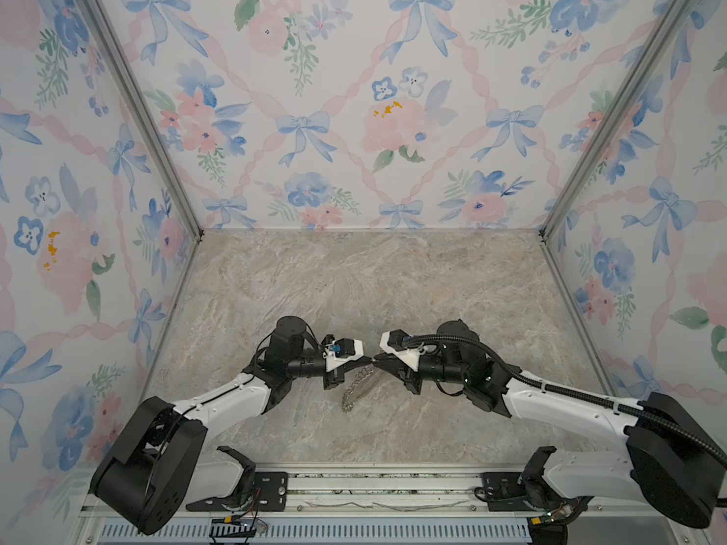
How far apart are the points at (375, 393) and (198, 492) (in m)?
0.448
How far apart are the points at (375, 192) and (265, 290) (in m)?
0.456
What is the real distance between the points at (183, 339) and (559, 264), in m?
1.175
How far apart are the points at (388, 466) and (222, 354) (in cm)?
49.2
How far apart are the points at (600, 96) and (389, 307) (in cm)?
75.6
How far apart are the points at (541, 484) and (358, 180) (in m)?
0.863
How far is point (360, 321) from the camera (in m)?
1.019
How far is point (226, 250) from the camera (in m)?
1.188
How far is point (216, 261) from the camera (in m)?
1.160
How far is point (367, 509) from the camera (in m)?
0.737
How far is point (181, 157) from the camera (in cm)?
104.3
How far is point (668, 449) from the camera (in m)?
0.426
